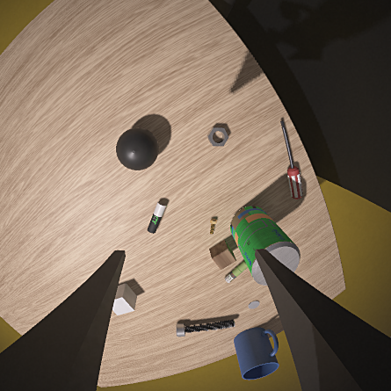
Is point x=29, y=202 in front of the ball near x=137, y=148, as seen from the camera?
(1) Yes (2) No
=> 2
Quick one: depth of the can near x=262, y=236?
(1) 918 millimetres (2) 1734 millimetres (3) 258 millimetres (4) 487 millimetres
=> 3
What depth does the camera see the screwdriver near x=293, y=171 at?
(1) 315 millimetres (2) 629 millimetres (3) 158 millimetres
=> 1
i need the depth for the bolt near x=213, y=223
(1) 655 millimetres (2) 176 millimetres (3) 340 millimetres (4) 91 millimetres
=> 3
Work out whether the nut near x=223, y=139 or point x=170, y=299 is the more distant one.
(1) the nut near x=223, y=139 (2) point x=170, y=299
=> 2
